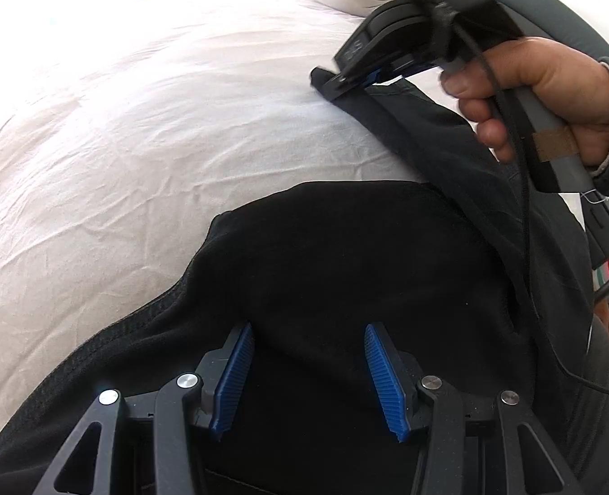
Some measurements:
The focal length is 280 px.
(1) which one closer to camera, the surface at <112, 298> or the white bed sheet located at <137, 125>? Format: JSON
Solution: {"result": "surface at <112, 298>"}
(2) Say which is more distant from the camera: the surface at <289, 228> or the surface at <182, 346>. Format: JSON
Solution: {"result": "surface at <289, 228>"}
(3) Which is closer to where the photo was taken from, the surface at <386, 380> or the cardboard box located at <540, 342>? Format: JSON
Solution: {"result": null}
